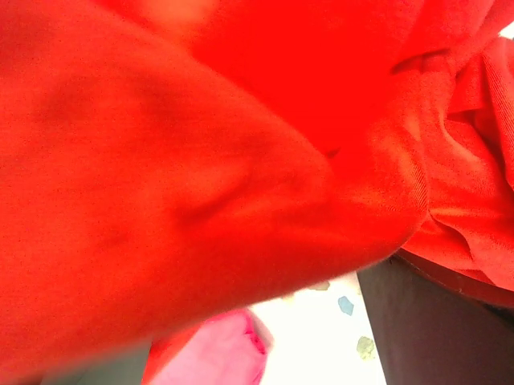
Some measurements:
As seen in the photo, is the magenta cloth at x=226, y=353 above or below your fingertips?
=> below
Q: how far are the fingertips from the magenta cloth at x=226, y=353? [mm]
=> 162
